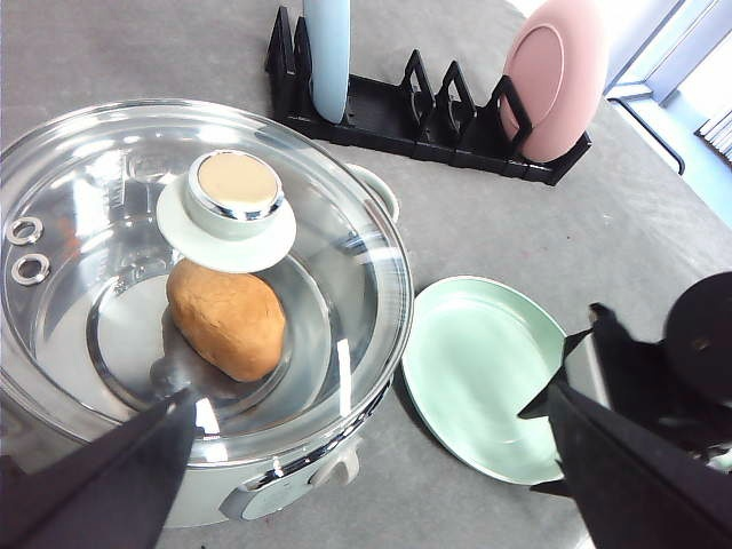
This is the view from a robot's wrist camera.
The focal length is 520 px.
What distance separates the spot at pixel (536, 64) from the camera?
Approx. 25.5 inches.
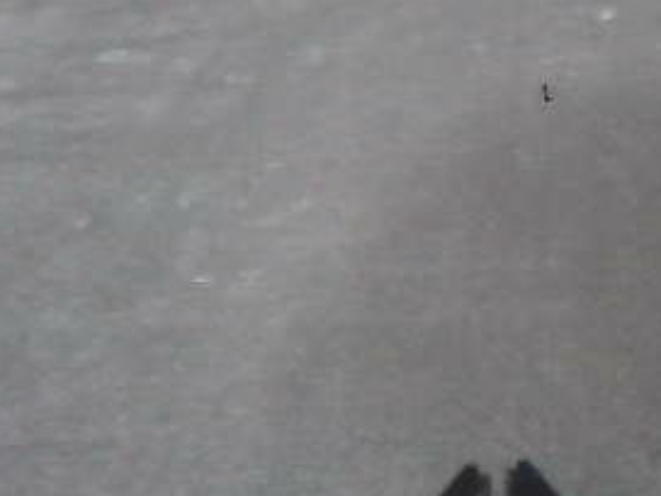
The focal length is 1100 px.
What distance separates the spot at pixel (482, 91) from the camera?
Approx. 19.0 inches.
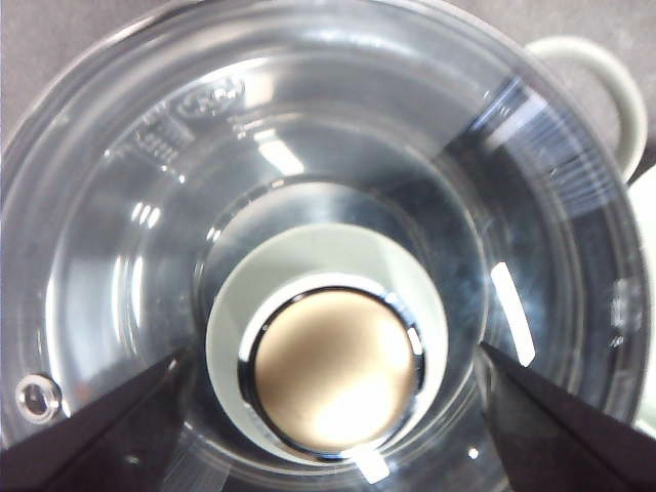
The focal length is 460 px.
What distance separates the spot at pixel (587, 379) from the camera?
Approx. 7.4 inches.
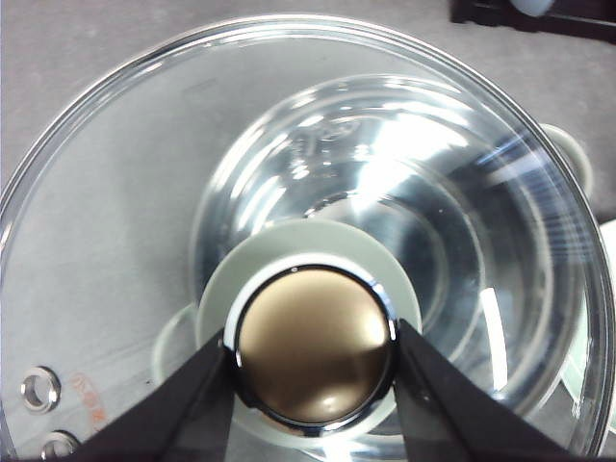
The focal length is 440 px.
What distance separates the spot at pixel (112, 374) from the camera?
Approx. 15.3 inches.
